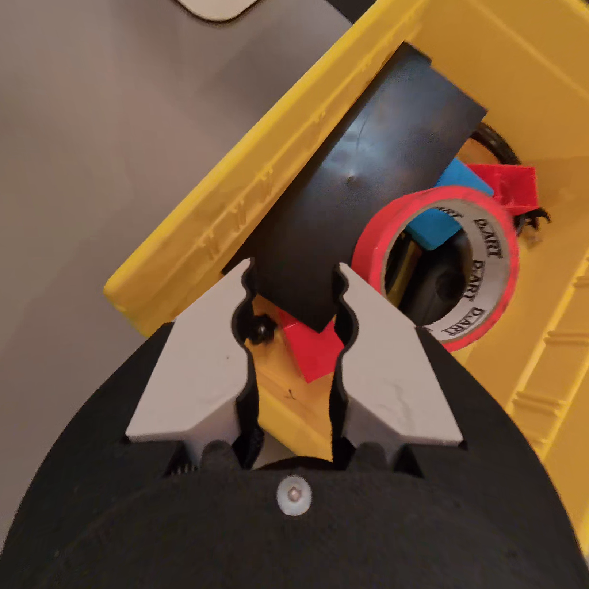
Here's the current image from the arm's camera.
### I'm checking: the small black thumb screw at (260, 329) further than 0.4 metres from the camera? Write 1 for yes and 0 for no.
0

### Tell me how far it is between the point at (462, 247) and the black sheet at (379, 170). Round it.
0.08 metres

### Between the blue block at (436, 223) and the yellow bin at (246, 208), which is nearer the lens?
The yellow bin

